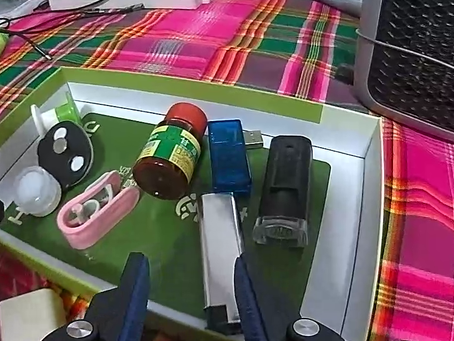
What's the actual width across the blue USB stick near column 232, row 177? I'd put it at 2.1 cm.
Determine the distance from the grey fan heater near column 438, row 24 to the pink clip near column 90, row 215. Roughly 24.2 cm.
